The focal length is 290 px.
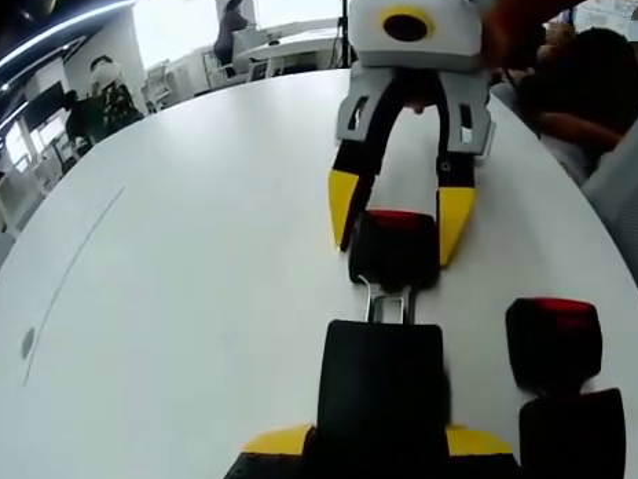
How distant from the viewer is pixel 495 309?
0.468 feet

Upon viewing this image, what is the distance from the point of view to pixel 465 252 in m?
0.175

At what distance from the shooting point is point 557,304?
107mm

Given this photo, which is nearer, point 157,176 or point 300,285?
point 300,285

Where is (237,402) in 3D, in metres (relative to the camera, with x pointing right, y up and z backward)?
(-0.046, -0.082, -0.131)

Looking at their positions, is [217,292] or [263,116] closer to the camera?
[217,292]

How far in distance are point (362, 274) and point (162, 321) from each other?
13.9 centimetres

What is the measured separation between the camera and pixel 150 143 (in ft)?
1.519

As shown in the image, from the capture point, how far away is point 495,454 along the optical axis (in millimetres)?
58

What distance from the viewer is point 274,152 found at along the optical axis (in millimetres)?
312

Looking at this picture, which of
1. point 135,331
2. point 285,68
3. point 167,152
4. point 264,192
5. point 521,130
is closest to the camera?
point 135,331

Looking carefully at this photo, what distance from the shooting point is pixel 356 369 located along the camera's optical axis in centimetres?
10.1

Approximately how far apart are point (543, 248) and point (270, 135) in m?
0.318

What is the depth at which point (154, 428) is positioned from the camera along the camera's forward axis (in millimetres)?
124

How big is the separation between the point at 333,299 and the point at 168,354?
0.112 metres

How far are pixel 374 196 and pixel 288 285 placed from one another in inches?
4.01

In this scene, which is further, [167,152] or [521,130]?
[167,152]

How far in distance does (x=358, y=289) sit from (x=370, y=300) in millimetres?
15

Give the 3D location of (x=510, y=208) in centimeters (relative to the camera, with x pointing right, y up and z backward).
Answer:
(15.4, 3.1, -20.0)

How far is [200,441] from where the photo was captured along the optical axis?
4.62 inches

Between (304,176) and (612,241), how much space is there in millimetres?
292

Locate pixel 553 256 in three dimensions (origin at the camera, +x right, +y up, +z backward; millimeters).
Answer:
(167, -6, -160)

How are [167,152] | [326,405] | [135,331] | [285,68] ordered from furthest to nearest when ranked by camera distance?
[285,68], [167,152], [135,331], [326,405]
